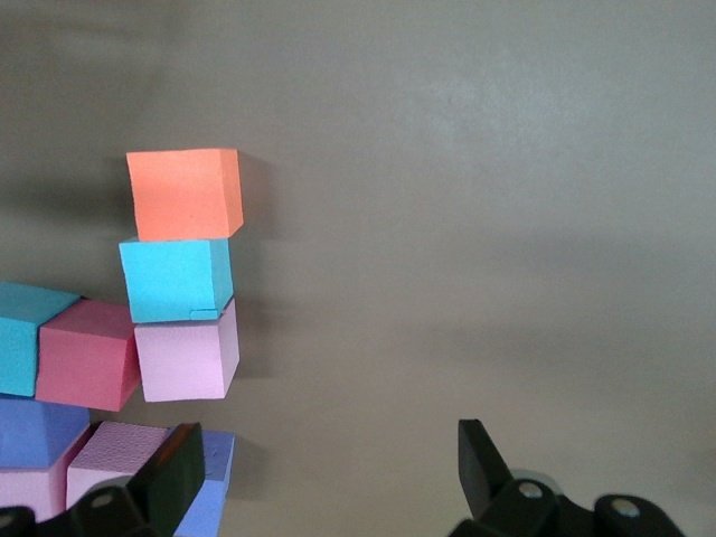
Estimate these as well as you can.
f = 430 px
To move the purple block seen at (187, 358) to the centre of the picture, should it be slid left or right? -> right
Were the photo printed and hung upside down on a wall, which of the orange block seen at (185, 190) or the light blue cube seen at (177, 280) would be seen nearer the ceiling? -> the light blue cube
